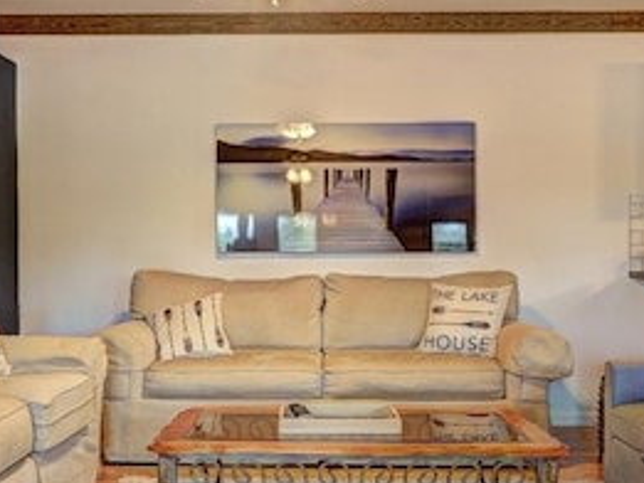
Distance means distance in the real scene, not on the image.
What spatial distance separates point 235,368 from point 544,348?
4.72ft

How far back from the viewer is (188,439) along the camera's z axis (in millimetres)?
2260

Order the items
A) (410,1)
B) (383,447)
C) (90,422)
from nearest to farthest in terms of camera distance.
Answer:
(383,447) < (90,422) < (410,1)

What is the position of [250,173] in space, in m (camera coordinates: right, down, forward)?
(-0.43, -0.40, 4.81)

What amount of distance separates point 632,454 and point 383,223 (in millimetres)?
2245

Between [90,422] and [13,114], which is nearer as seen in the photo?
[90,422]

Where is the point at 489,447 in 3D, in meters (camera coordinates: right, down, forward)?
(0.45, 0.56, 2.17)

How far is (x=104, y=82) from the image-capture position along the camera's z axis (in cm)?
487

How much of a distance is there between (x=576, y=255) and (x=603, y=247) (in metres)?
0.16

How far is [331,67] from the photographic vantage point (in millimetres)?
4855

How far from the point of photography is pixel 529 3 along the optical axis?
15.5 feet

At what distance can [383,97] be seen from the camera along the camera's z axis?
4.86 m

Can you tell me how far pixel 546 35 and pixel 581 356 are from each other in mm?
1917

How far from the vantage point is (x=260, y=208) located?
4.81 m

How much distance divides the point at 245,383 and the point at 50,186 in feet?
6.50

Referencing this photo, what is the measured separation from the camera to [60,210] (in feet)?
15.9

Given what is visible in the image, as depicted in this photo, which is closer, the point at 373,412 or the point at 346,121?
the point at 373,412

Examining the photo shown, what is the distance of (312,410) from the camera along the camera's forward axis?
98.6 inches

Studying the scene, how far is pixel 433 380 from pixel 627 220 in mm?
1873

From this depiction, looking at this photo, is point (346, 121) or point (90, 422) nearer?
point (90, 422)

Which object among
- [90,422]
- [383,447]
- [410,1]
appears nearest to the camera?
[383,447]

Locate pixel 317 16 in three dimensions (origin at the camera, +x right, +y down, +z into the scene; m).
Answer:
(-0.04, -1.32, 4.81)

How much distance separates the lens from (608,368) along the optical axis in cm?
323
